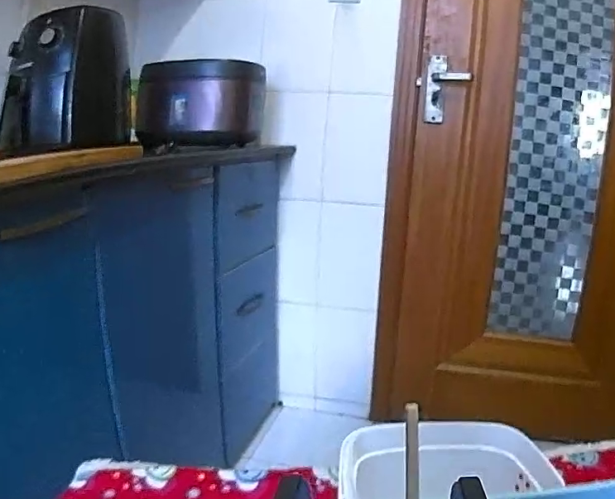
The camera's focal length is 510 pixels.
Does the camera see the white plastic container at (447, 453) at a greater distance than the point at (602, 276)? Yes or no? -> No
Does the camera see the point at (301, 273) at a greater distance than the point at (614, 103)? Yes or no? -> Yes
Does the camera see the point at (485, 395) at a greater distance than the wooden door at (554, 123)? Yes or no? -> Yes
Does the camera see the point at (602, 291) at a greater distance than the point at (168, 457)? Yes or no? -> Yes
Along the viewing direction, how far away is the point at (175, 278)? -> 90.7 centimeters
